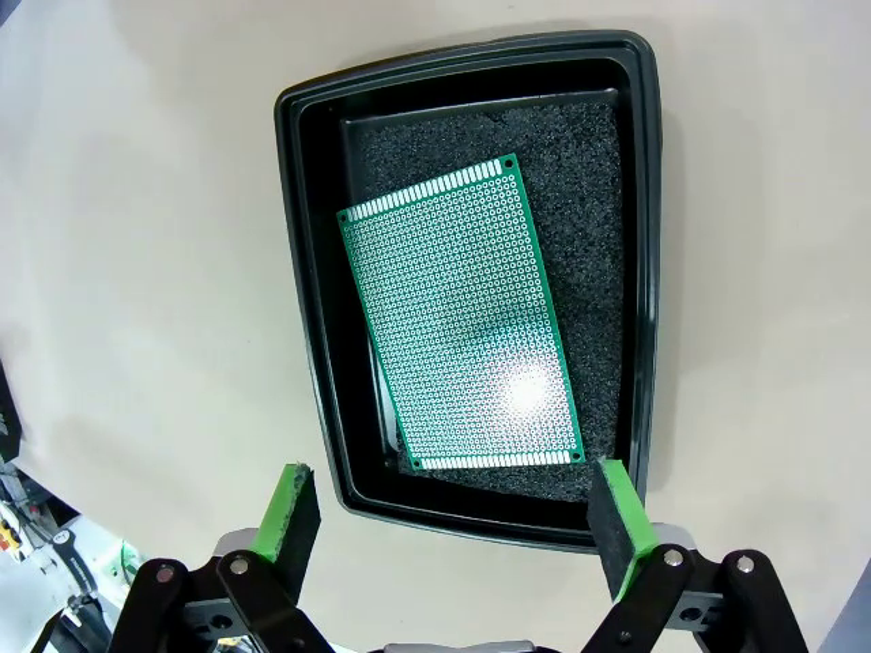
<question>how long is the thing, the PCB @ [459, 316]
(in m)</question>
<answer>0.122 metres</answer>
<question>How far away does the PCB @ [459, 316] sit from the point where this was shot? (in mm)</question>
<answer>191 millimetres</answer>
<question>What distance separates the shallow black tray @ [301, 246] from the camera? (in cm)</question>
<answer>18.8 centimetres</answer>
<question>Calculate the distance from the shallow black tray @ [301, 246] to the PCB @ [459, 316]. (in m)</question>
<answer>0.069 metres</answer>
